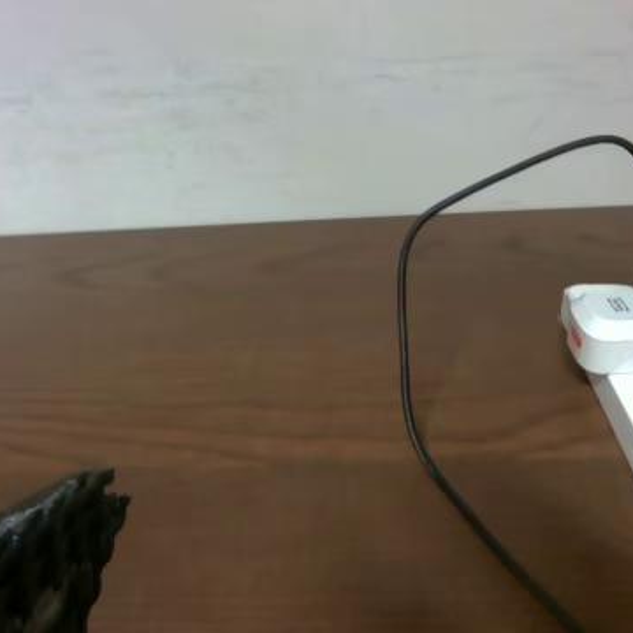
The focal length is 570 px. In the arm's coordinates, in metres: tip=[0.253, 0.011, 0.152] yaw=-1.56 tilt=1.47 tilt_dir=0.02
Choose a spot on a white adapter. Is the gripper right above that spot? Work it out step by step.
White adapter: pixel (628, 333)
Where the gripper would land: below the image
Gap right in the image ≈ 0.130 m
Gap up in the image ≈ 0.215 m
Image right, in the arm's axes = (cos(yaw), sin(yaw)) = (cos(-1.56), sin(-1.56)) = (0.011, -1.000)
Image up, in the arm's axes = (-sin(yaw), cos(yaw)) = (1.000, 0.011)
Move = gap right * image right + gap up * image up = 0.130 * (0.011, -1.000) + 0.215 * (1.000, 0.011) = (0.216, -0.128) m
Goal = tip + move = (0.253, 0.011) + (0.216, -0.128) = (0.469, -0.117) m
Distance to move = sqrt(0.216^2 + (-0.128)^2) = 0.251 m
Lined up (within 0.02 m)? 0.251 >= 0.02, so no
